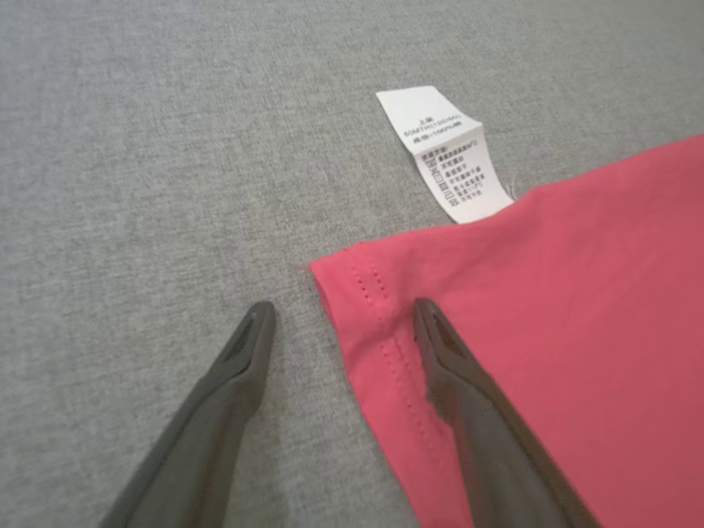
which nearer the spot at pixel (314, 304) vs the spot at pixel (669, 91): the spot at pixel (314, 304)
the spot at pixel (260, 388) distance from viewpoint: 3.2 inches
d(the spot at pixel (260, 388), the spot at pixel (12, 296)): 2.7 inches
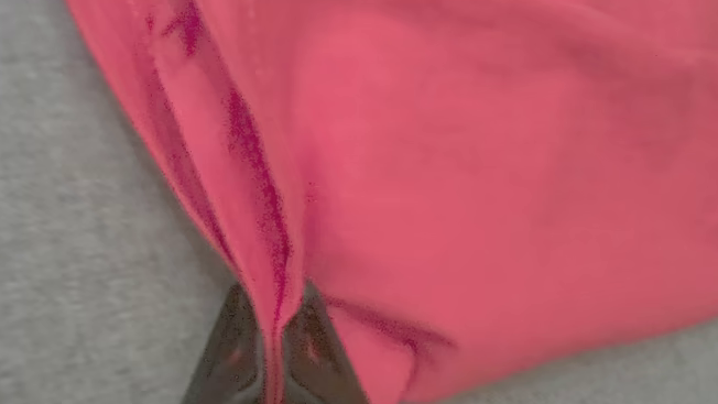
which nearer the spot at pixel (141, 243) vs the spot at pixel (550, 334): the spot at pixel (141, 243)
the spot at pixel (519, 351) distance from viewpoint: 4.6 inches
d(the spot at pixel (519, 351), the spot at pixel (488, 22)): 2.9 inches
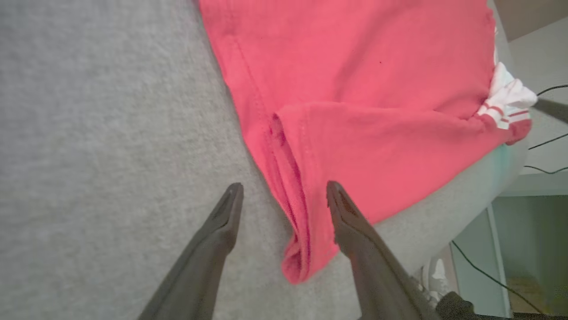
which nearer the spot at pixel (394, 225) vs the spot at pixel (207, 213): the spot at pixel (207, 213)
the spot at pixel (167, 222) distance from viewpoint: 3.7 inches
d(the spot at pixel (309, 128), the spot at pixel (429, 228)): 7.3 inches
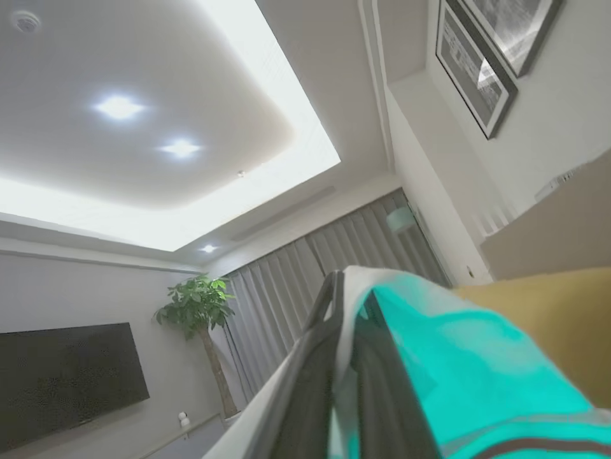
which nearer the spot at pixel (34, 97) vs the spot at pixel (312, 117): the spot at pixel (34, 97)
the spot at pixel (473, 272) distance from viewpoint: 87.0 inches
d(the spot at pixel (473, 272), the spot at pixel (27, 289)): 136.0 inches
